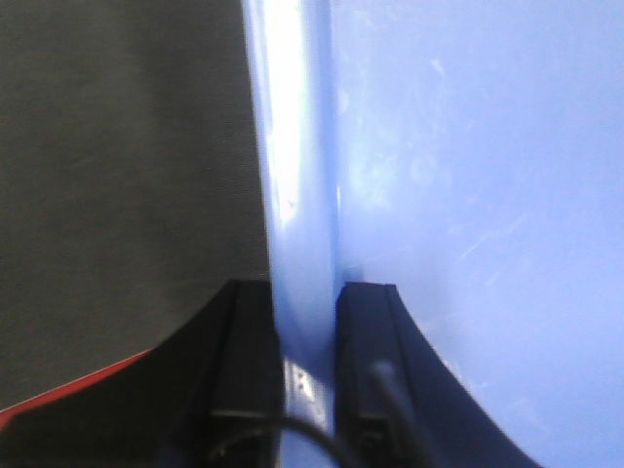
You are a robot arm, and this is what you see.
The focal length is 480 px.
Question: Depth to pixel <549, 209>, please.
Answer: Roughly 14.2cm.

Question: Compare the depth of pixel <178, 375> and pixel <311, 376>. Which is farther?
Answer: Pixel <311, 376> sits farther back.

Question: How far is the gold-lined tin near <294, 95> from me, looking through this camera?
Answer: I can't see the gold-lined tin here.

